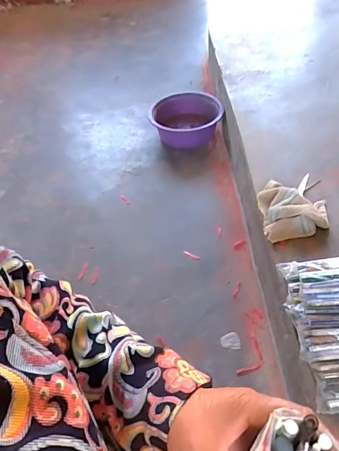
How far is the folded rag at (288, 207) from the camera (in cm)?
81.5
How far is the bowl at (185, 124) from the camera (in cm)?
132.1
